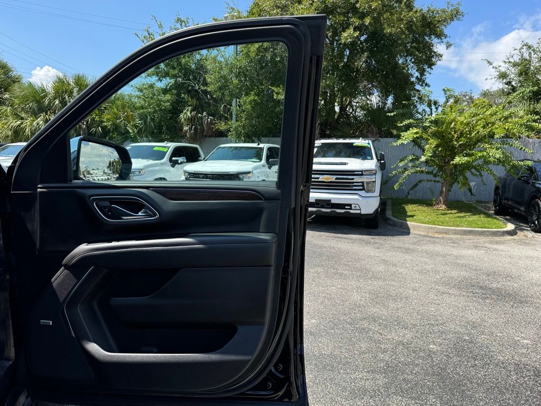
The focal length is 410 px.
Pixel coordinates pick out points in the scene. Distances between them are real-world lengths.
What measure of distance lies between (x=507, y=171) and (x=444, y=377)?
899 cm

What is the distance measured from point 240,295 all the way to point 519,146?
1076 cm

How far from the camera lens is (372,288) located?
5168 mm

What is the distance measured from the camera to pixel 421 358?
11.2ft

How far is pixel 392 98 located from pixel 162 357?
16.7 meters

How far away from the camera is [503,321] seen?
4.22 m

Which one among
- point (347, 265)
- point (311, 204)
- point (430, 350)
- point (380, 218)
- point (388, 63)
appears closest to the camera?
point (430, 350)

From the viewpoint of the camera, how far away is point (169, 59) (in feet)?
6.11

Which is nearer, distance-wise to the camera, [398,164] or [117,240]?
[117,240]

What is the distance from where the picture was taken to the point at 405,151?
49.3 feet

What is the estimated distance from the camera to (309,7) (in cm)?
1380

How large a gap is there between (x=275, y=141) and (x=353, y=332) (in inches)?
104

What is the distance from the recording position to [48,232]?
6.00ft

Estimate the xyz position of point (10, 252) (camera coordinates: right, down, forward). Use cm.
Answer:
(-116, 22, 181)

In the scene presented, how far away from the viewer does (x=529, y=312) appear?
14.8 ft

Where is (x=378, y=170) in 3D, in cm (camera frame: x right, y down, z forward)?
(248, -75, 933)

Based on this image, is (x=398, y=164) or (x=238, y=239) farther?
(x=398, y=164)

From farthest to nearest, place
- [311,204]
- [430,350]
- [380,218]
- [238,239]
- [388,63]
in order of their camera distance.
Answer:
[388,63] > [380,218] > [311,204] > [430,350] > [238,239]

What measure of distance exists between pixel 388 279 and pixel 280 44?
450 cm

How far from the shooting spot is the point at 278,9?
14602mm

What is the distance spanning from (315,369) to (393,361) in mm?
670

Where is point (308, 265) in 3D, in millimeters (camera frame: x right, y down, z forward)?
(585, 948, 6207)

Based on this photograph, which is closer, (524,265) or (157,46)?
(157,46)
